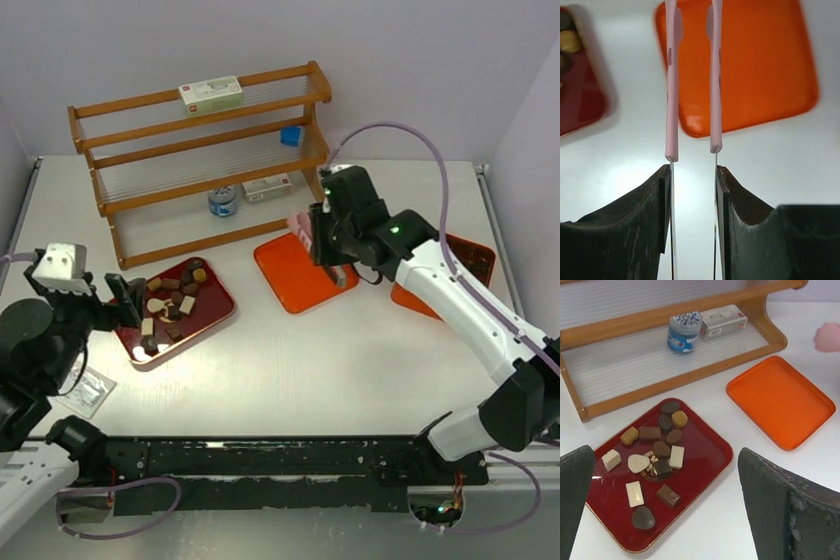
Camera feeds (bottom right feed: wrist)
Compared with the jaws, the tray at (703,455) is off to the right.
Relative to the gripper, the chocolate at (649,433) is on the left.
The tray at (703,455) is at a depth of 44.3 cm.
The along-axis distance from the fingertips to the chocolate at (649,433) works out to 17.7 cm.
